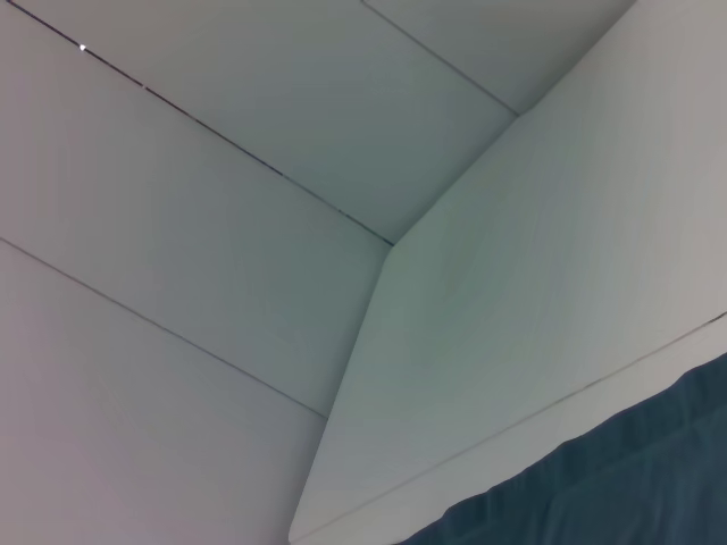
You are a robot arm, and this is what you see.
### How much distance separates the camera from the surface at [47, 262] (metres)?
approximately 1.017 metres

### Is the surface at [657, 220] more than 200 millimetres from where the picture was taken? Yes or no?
yes

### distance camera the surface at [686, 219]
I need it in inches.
approximately 20.6 inches

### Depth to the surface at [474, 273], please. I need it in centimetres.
approximately 87.4 centimetres

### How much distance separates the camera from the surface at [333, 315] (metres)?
approximately 1.225 metres

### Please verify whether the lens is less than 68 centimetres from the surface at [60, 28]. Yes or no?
no

